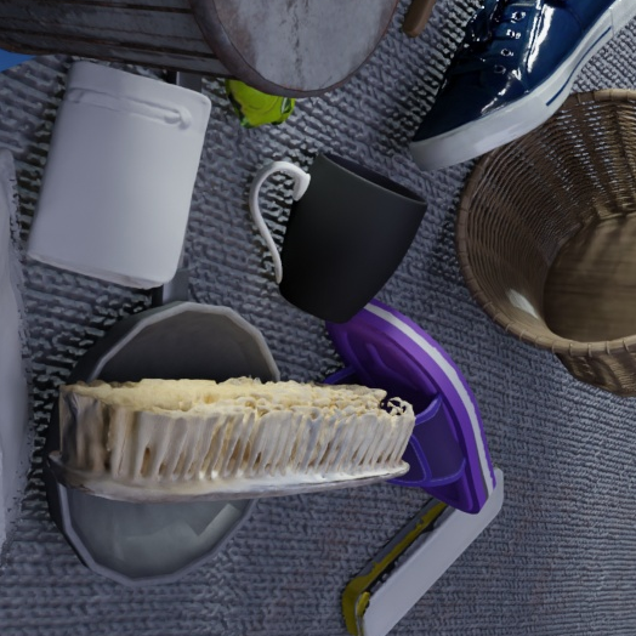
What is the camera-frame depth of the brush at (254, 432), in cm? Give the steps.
Edges: (59, 439), (407, 439)
Real span parallel to the image plane ≈ 20.7 cm
Span in pixels = 407 - 59 = 348 px
Focal length ≈ 1110 px
Distance = focal length × real span / span in pixels = 1110 × 20.7 / 348 = 66.0 cm
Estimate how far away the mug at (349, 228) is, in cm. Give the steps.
Edges: (250, 185), (402, 261)
Real span parallel to the image plane ≈ 11.5 cm
Span in pixels = √((402 - 250)² + (261 - 185)²) = 170 px
Distance = focal length × real span / span in pixels = 1110 × 11.5 / 170 = 75.1 cm
